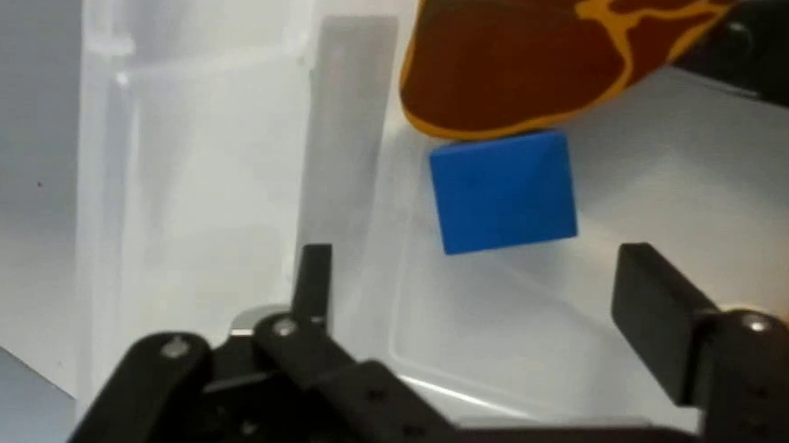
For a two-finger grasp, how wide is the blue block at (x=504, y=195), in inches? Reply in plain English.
Width-wise, the blue block at (x=504, y=195) comes in at 1.5 in.

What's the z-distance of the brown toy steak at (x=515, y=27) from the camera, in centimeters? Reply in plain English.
The depth of the brown toy steak at (x=515, y=27) is 17.2 cm.

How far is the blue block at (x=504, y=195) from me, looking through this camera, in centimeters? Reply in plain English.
The blue block at (x=504, y=195) has a depth from the camera of 18.0 cm.

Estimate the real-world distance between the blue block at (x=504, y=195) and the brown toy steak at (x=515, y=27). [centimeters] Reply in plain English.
The direct distance between the blue block at (x=504, y=195) and the brown toy steak at (x=515, y=27) works out to 4.5 cm.

